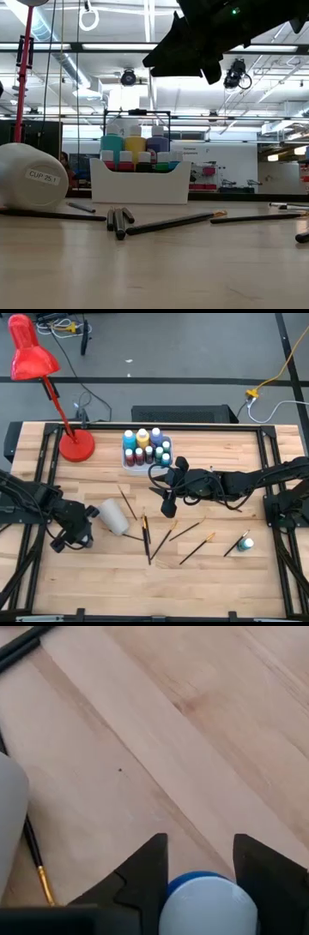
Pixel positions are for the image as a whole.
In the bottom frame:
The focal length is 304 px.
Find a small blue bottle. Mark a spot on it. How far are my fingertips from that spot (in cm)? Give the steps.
Where the fingertips would meet: at (202, 850), depth ≈ 11.0 cm
Small blue bottle: at (195, 917), depth ≈ 7.1 cm
Forward = object depth − fingertip depth = 7.1 − 11.0 = -3.9 cm
Right of the fingertips ≈ -0.5 cm
Down from the fingertips ≈ 0.9 cm
Distance = √(forward² + right² + down²) = √((-3.9)² + (-0.5)² + 0.9²) = 4.0 cm
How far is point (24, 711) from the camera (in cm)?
20.4
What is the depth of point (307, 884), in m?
0.067
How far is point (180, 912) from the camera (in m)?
0.072
